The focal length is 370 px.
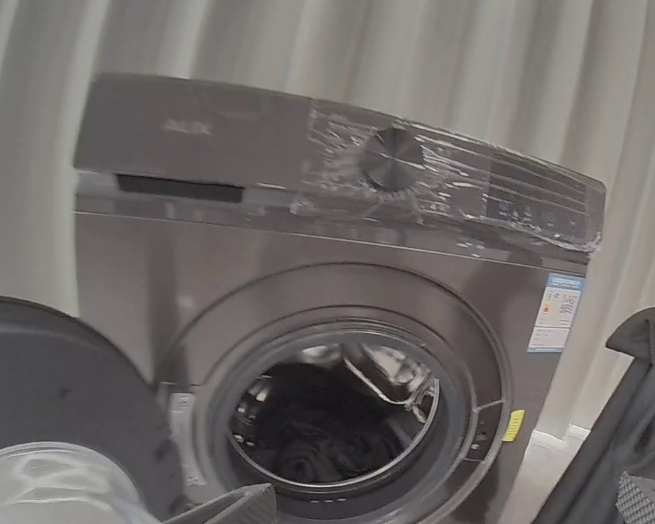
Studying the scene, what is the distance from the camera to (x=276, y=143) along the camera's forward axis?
1.085 feet

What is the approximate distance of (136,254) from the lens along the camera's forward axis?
344mm

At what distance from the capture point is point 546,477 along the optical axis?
89.3cm

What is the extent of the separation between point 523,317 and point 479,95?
578 millimetres

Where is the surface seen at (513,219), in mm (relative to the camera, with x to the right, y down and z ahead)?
(196, -50, 361)

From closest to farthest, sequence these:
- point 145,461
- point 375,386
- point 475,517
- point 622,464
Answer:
point 622,464, point 145,461, point 475,517, point 375,386

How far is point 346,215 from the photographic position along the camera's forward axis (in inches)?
13.79

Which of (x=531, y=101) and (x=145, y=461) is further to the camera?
(x=531, y=101)

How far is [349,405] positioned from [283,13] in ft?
2.633

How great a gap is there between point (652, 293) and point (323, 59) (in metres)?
1.294

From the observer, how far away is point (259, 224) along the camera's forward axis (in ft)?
1.138

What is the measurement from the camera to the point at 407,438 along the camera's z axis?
0.641 metres

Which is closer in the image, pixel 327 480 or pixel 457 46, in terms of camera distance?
pixel 327 480

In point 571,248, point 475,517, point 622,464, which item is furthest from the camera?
point 475,517

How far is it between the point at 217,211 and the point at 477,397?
1.231 ft

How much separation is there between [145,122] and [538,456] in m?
1.338

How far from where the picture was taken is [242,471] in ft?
1.532

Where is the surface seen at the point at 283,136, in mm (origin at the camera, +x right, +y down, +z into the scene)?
(-41, -111, 331)

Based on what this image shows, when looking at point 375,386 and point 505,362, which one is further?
point 375,386

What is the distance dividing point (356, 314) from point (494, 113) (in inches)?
24.48

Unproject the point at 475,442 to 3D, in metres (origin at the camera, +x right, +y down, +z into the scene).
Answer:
(0.198, 0.256, 0.449)

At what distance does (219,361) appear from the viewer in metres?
0.383

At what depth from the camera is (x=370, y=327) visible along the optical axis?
0.389 m
